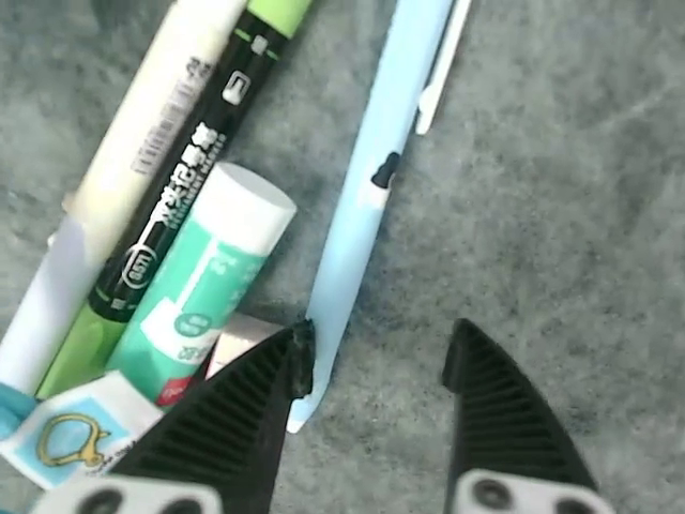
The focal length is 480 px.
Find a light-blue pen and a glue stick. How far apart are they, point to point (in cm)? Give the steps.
Light-blue pen: pixel (365, 181), depth: about 10.6 cm
Glue stick: pixel (204, 289), depth: about 10.1 cm
Gap in the image plane: about 4.1 cm
Depth gap = 10.6 - 10.1 = 0.5 cm
Distance = sqrt(gap in the image plane^2 + depth gap^2) = sqrt(4.1^2 + 0.5^2) = 4.1 cm
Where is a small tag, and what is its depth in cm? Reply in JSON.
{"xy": [63, 439], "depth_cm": 9.6}
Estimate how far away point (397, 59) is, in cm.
10.1
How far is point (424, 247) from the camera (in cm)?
12.0
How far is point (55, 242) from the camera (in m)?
0.10
